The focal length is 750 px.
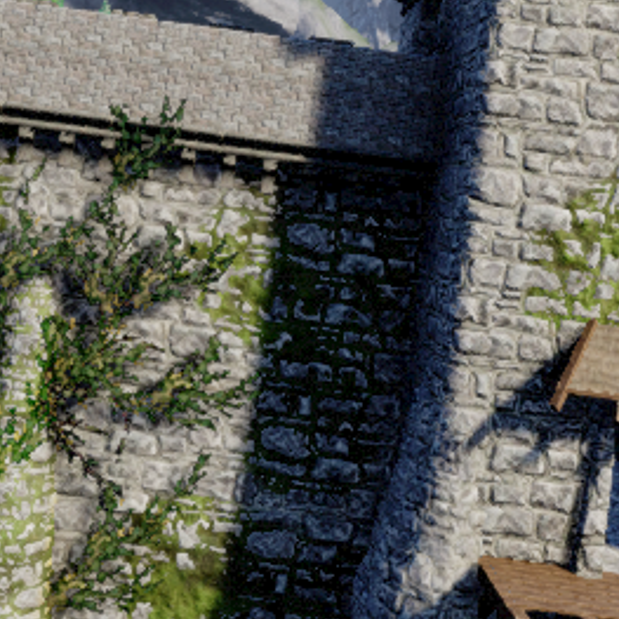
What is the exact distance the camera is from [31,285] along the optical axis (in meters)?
18.2

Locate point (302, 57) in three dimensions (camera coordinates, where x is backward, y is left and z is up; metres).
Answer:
(-17.45, 0.17, 6.09)

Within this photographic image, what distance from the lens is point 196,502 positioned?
19.5 meters

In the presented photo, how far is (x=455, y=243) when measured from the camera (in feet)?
53.6

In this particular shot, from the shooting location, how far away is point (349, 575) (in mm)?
20101

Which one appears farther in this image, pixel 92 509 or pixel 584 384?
pixel 92 509

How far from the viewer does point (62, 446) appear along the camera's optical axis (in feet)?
60.8

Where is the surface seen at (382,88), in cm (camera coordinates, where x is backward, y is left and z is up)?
(-1774, -175, 537)

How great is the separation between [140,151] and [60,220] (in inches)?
102

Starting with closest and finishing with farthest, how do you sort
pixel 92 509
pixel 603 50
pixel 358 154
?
pixel 603 50
pixel 358 154
pixel 92 509

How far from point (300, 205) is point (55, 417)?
7.76 metres

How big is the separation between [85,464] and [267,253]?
666 cm

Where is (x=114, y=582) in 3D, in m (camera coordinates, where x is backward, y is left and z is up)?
(-19.61, 4.83, -6.40)

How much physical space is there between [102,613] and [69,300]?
24.6ft

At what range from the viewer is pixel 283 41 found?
17.3 m

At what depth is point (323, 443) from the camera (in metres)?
19.5

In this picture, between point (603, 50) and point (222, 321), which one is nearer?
point (603, 50)

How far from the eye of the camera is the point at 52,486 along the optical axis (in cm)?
1905

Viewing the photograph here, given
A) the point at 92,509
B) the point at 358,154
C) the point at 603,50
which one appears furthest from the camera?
the point at 92,509

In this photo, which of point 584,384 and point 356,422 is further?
point 356,422

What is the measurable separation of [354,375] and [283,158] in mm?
5585

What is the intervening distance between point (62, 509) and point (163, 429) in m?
3.11

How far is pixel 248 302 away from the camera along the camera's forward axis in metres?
18.8
